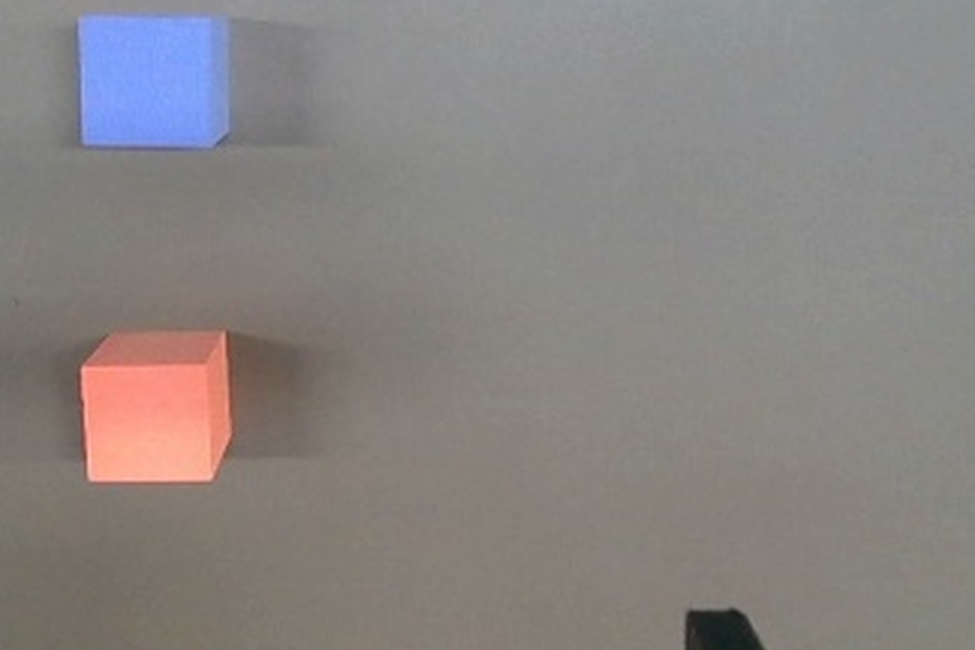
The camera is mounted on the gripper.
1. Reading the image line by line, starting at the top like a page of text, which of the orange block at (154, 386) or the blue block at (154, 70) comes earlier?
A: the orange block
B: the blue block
B
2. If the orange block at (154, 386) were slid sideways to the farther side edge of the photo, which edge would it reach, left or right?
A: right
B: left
A
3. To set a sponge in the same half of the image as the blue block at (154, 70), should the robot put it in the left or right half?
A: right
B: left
B
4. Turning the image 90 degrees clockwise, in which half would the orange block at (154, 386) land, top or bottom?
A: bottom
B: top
B
